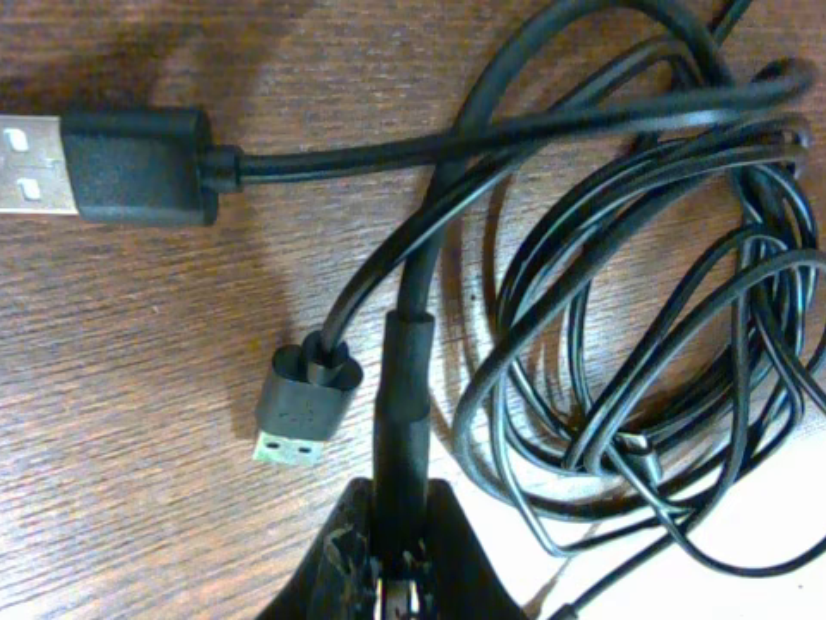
Q1. I'm about to grab the plug seen at (312, 381). How wide is it in cm?
A1. 1.5cm

